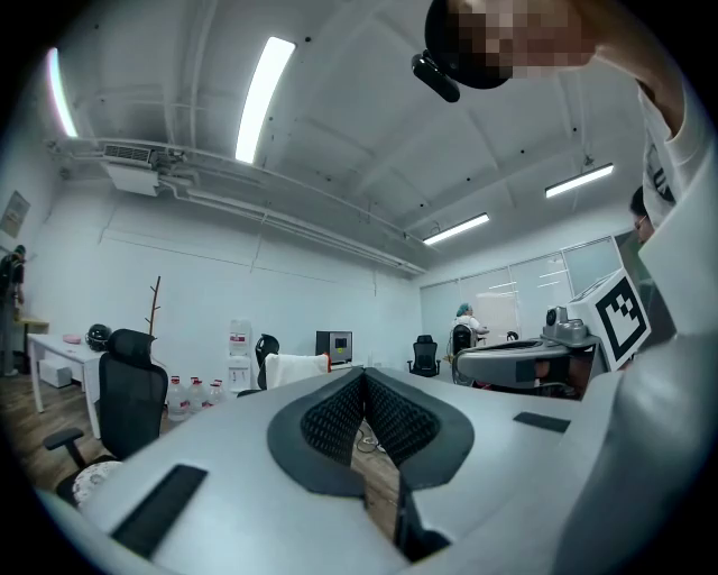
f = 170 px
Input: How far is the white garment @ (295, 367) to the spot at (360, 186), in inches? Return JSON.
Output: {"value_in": 111.9}
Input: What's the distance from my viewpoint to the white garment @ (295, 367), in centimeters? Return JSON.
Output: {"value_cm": 58.8}
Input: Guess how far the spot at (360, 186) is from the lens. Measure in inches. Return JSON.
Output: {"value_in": 102.7}
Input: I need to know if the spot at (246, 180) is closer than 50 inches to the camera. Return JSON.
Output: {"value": false}
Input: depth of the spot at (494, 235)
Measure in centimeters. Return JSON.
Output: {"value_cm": 297.6}
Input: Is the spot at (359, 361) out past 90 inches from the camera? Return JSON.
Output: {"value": true}
